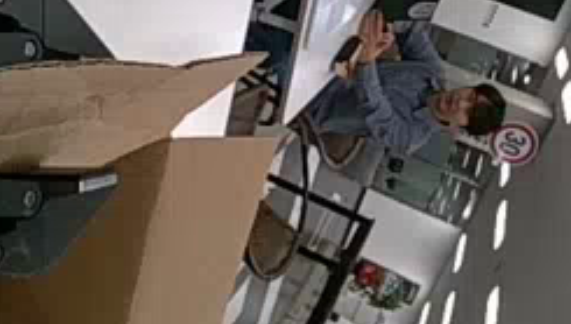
### farther from camera: the spot at pixel x=502, y=315 or the spot at pixel x=315, y=87?
the spot at pixel x=502, y=315

### farther from camera: the spot at pixel x=544, y=127 or the spot at pixel x=488, y=120?
the spot at pixel x=544, y=127

### farther from camera: the spot at pixel x=497, y=248 or the spot at pixel x=150, y=278?
the spot at pixel x=497, y=248

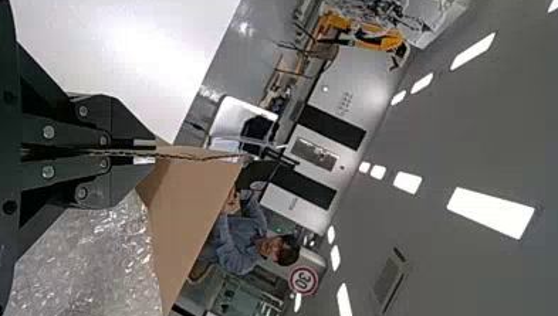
### farther from camera: the spot at pixel x=284, y=24 or the spot at pixel x=310, y=23?
the spot at pixel x=310, y=23

### farther from camera: the spot at pixel x=256, y=224 or the spot at pixel x=124, y=94?
the spot at pixel x=256, y=224

### farther from camera: the spot at pixel x=388, y=101 or the spot at pixel x=395, y=196?
the spot at pixel x=388, y=101

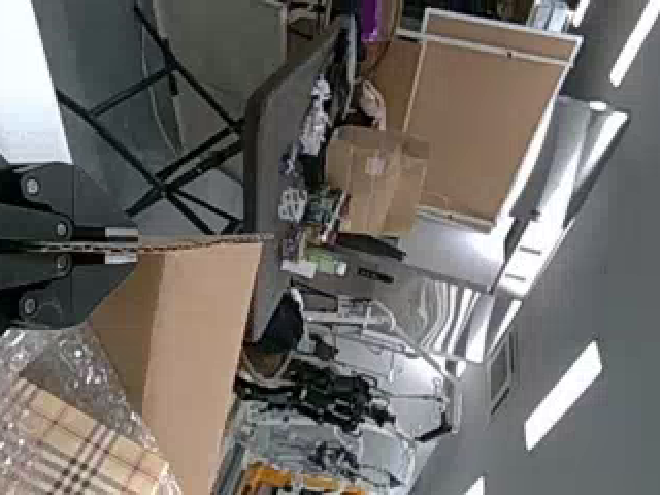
### farther from camera: the spot at pixel x=578, y=285 or the spot at pixel x=141, y=54?
the spot at pixel x=578, y=285

### farther from camera: the spot at pixel x=289, y=203 or the spot at pixel x=518, y=458?
the spot at pixel x=518, y=458

### farther from camera: the spot at pixel x=491, y=141 or the spot at pixel x=353, y=246?
the spot at pixel x=353, y=246

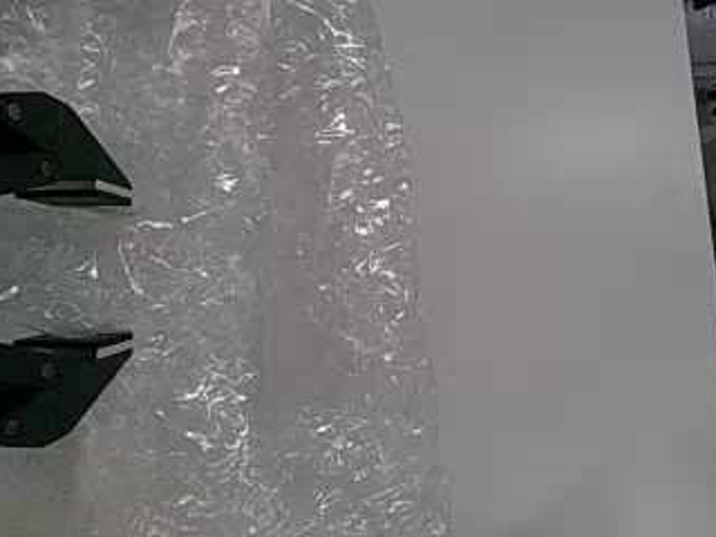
### farther from camera: the spot at pixel x=670, y=72 or the spot at pixel x=509, y=269?
the spot at pixel x=670, y=72

